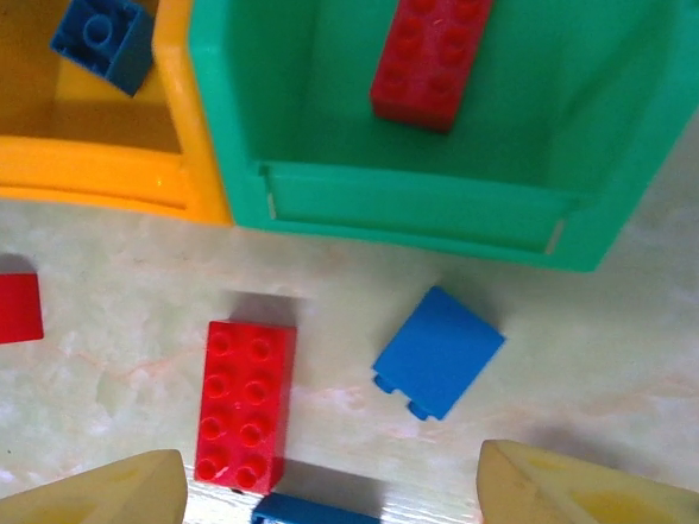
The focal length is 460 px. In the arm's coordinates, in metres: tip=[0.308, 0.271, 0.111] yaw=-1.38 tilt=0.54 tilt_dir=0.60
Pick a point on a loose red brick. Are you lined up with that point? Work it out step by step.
Loose red brick: pixel (245, 405)
Going straight down, the gripper lands at: (381, 393)
Error right in the picture ≈ -0.052 m
Error up in the picture ≈ -0.003 m
Picture right, in the arm's axes = (cos(yaw), sin(yaw)) = (cos(-1.38), sin(-1.38)) = (0.190, -0.982)
Picture up, in the arm's axes = (-sin(yaw), cos(yaw)) = (0.982, 0.190)
Move = error right × picture right + error up × picture up = -0.052 × (0.190, -0.982) + (-0.003) × (0.982, 0.190) = (-0.013, 0.050) m
Target = tip + move = (0.308, 0.271) + (-0.013, 0.050) = (0.295, 0.321) m
Distance to move = √((-0.013)² + 0.050²) = 0.052 m
Lined up (within 0.02 m)? 0.052 ≥ 0.02, so no
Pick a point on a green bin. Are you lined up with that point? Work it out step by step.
Green bin: pixel (414, 214)
Going straight down, the gripper lands at: (381, 393)
Error right in the picture ≈ 0.016 m
Error up in the picture ≈ 0.061 m
Picture right, in the arm's axes = (cos(yaw), sin(yaw)) = (cos(-1.38), sin(-1.38)) = (0.190, -0.982)
Picture up, in the arm's axes = (-sin(yaw), cos(yaw)) = (0.982, 0.190)
Move = error right × picture right + error up × picture up = 0.016 × (0.190, -0.982) + 0.061 × (0.982, 0.190) = (0.063, -0.004) m
Target = tip + move = (0.308, 0.271) + (0.063, -0.004) = (0.371, 0.267) m
Distance to move = √(0.063² + (-0.004)²) = 0.063 m
Lined up (within 0.02 m)? 0.063 ≥ 0.02, so no
